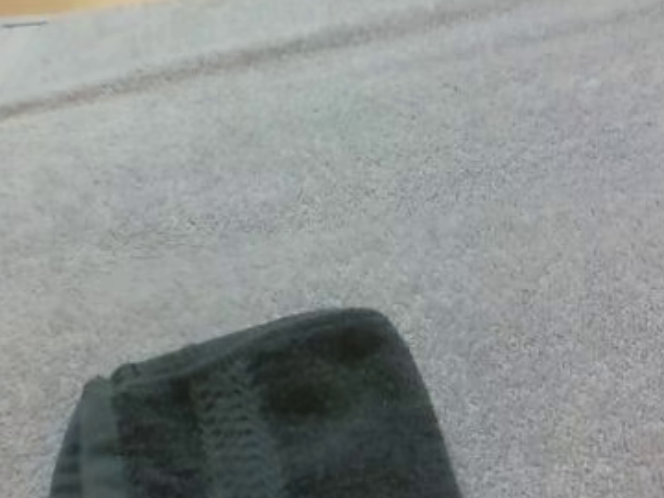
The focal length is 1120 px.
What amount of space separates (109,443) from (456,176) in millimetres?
203

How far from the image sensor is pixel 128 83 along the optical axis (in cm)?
60.7

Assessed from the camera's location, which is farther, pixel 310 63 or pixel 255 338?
pixel 310 63

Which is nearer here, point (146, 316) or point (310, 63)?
point (146, 316)

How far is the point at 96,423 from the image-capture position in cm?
39.7

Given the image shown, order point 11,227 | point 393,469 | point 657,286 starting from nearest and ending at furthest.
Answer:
point 393,469 → point 657,286 → point 11,227

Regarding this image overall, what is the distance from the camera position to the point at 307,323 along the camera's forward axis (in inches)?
16.13

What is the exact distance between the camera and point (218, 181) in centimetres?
53.2

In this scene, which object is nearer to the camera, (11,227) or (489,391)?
(489,391)

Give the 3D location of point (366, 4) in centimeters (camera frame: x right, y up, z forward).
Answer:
(1.9, 13.2, 62.4)

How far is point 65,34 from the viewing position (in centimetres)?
65.5

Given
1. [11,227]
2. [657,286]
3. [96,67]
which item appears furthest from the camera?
[96,67]

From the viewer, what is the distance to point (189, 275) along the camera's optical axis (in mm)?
487

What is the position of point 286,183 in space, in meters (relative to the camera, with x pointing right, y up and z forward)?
(-0.021, 0.030, 0.522)

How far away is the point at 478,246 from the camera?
0.469 meters

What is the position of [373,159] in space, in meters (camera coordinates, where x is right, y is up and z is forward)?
(0.019, 0.041, 0.524)

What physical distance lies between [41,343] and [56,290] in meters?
0.032

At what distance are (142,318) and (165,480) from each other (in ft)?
0.357

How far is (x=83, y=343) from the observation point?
46.6cm

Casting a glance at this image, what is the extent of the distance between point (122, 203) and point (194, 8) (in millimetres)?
167

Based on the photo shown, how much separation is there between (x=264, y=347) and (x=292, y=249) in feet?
0.298

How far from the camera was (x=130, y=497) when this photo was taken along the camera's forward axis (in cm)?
37.1

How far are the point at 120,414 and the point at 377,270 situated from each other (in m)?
0.128
